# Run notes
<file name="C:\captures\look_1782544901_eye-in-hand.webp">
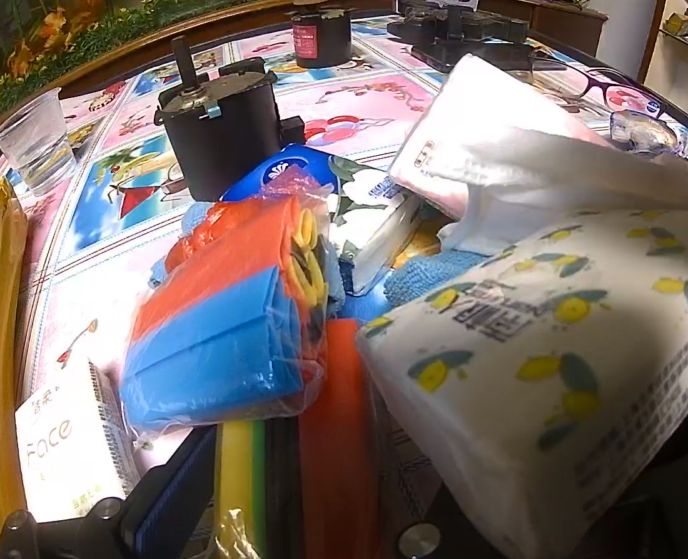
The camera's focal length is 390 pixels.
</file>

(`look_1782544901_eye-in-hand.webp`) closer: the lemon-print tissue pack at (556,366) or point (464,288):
The lemon-print tissue pack at (556,366)
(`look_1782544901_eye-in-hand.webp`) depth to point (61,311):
16.4 centimetres
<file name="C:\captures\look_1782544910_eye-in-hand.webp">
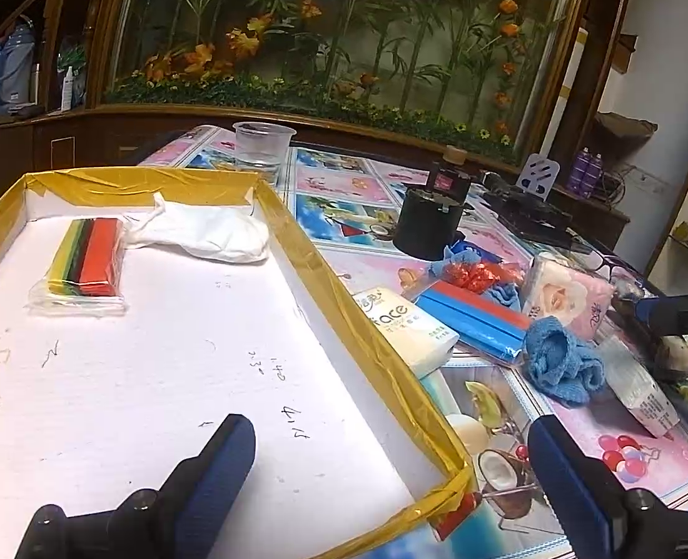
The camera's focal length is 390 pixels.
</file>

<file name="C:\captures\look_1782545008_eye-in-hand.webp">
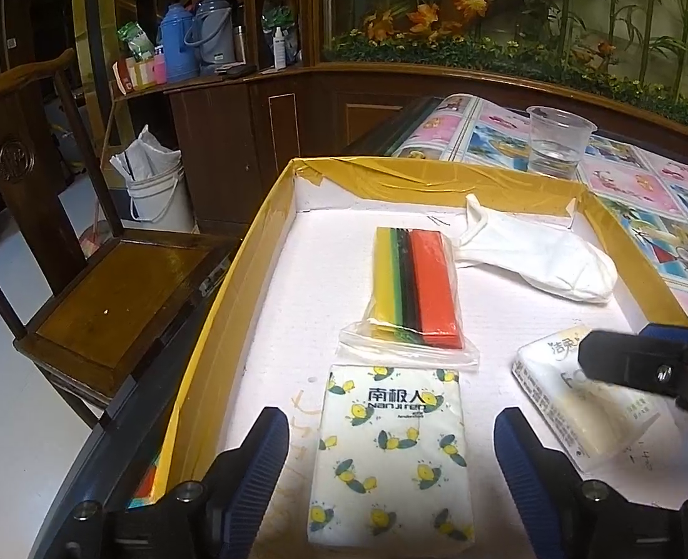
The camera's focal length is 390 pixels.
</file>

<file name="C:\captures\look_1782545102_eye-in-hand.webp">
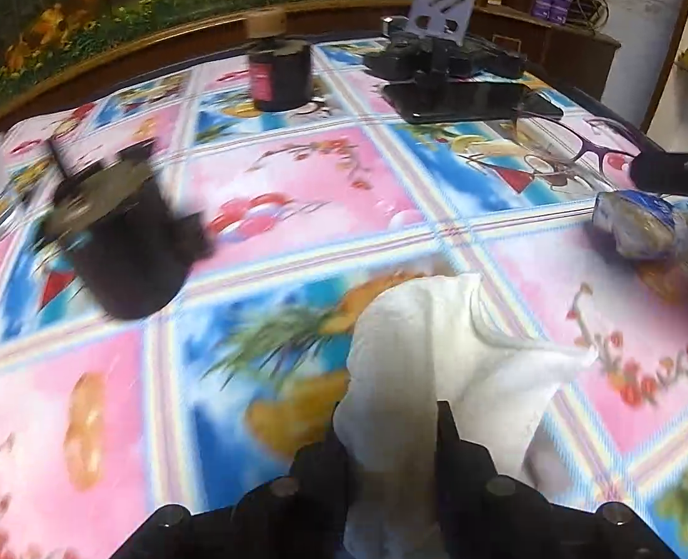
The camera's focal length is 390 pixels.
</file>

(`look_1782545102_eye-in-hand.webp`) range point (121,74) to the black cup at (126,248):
115.8 centimetres
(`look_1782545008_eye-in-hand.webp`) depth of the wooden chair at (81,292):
71.1 centimetres
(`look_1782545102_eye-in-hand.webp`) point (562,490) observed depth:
10.6 centimetres
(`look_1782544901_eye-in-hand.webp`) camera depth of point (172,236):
18.8 centimetres
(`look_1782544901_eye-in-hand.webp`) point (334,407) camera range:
9.6 centimetres
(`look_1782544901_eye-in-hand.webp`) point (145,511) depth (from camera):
6.3 centimetres
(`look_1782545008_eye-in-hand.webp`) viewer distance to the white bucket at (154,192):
162.1 centimetres
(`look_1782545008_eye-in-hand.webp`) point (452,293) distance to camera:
19.7 centimetres
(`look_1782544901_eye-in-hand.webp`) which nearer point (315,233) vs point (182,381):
Point (182,381)
